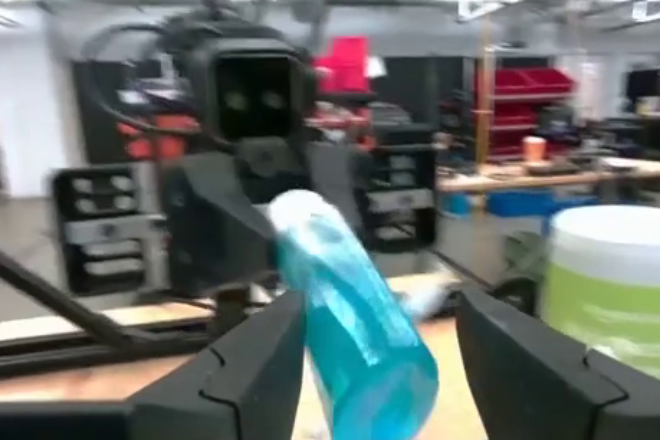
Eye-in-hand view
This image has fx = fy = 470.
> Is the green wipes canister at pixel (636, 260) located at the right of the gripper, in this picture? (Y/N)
Y.
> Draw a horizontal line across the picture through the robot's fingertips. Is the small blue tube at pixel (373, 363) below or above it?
Below.
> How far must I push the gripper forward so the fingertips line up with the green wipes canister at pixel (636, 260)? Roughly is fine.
~17 cm.
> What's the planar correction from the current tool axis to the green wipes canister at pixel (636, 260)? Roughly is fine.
18 cm to the right; 7 cm down.
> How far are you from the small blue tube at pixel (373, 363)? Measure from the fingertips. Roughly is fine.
~2 cm.
